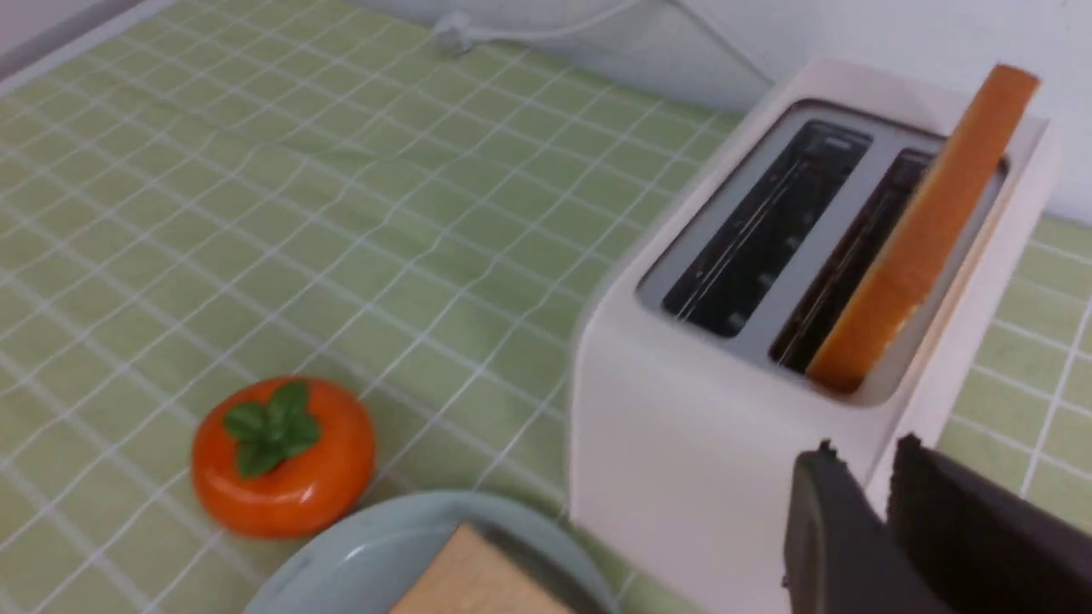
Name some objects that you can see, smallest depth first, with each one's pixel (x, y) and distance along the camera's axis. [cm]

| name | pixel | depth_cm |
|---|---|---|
| bread slice | [905, 271] | 22.3 |
| white toaster | [693, 408] | 25.4 |

